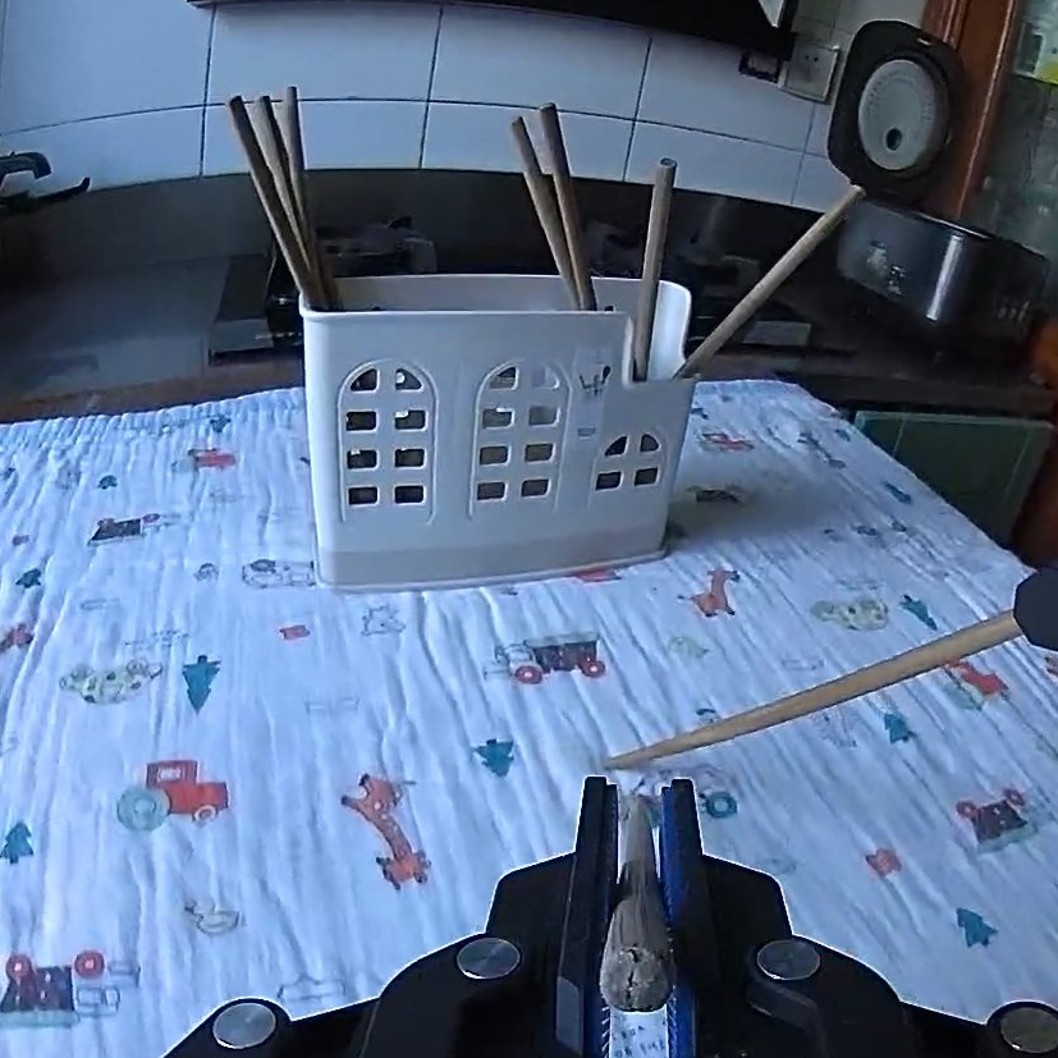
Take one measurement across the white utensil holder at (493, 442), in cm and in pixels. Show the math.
True size ≈ 15.5 cm
Edge pixels: (494, 277), (510, 580)
Size in pixels = √((510 - 494)² + (580 - 277)²) = 303 px
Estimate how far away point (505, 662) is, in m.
0.348
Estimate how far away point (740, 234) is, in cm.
124.9
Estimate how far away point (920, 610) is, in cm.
44.3
